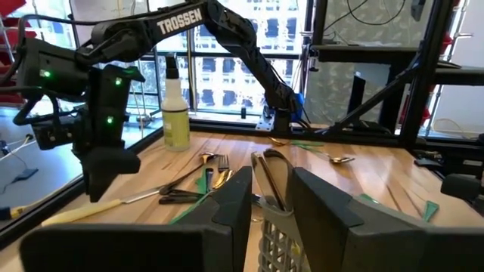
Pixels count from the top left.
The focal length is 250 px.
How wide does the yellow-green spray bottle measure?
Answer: 6.4 centimeters
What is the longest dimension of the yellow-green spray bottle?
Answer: Somewhere around 25.0 centimeters.
